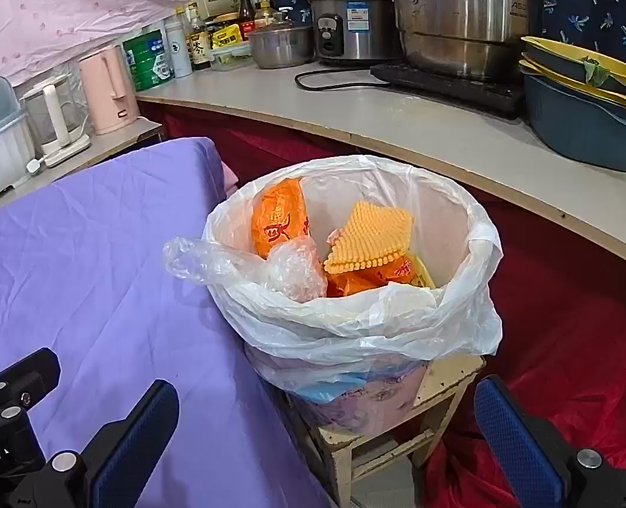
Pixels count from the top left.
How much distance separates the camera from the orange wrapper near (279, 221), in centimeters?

The depth is 36.2 cm.

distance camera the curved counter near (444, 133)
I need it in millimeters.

That's 444 mm.

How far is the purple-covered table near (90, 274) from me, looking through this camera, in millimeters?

It's about 347 mm away.

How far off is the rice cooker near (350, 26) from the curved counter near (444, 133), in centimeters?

It's about 45.1 cm.

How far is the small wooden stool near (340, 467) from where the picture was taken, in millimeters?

I'd say 486 mm.

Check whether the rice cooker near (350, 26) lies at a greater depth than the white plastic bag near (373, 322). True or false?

true

